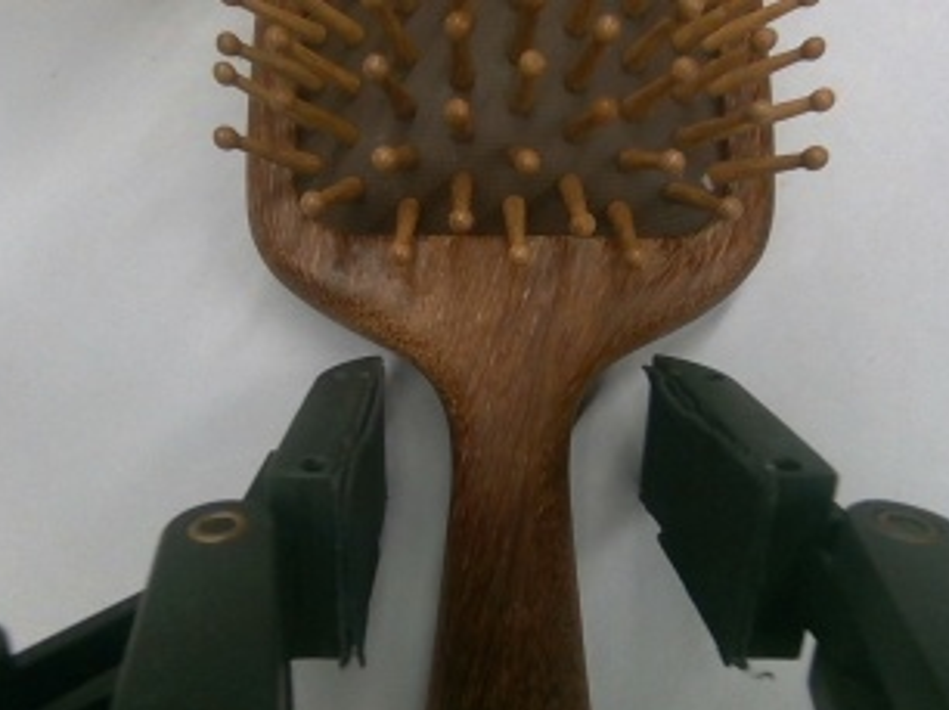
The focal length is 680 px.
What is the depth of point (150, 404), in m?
0.113
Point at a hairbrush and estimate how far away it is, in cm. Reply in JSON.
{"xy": [513, 162], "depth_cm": 8.6}
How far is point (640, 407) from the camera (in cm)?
11.0
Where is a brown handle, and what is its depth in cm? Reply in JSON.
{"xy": [507, 689], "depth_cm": 7.8}
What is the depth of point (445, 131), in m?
0.087
